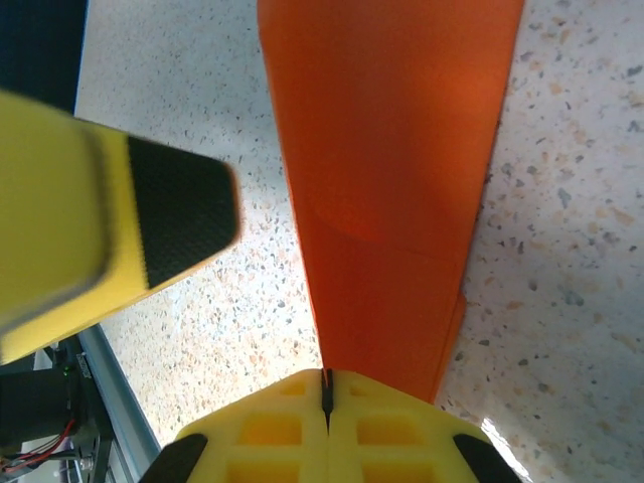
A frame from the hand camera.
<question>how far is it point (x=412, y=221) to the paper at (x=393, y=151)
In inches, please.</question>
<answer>0.9 in</answer>
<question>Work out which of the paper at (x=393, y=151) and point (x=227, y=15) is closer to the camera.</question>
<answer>The paper at (x=393, y=151)</answer>
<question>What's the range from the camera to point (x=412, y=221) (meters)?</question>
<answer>0.114 m</answer>
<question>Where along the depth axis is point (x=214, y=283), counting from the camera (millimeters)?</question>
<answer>206 mm</answer>
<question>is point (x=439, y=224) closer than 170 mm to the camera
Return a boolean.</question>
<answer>True</answer>
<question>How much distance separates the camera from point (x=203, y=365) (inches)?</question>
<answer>8.3 in</answer>
